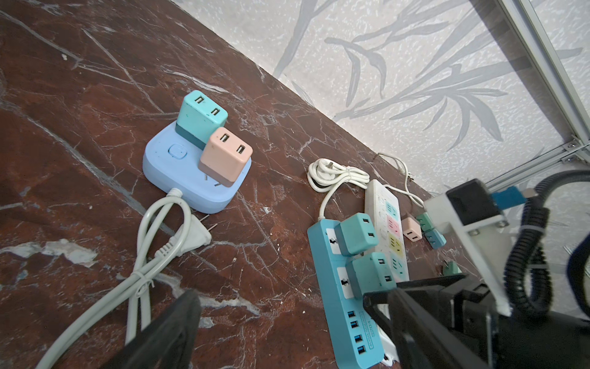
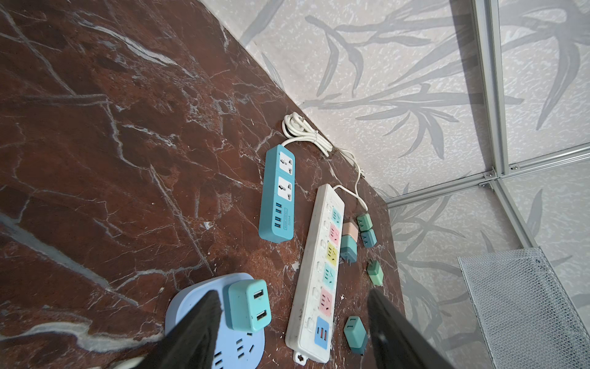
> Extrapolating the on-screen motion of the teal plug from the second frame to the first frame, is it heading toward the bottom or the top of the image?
the top
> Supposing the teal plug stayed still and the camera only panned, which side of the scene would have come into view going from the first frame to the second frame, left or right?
right
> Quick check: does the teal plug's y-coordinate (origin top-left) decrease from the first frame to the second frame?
no
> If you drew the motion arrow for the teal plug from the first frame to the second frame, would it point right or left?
left
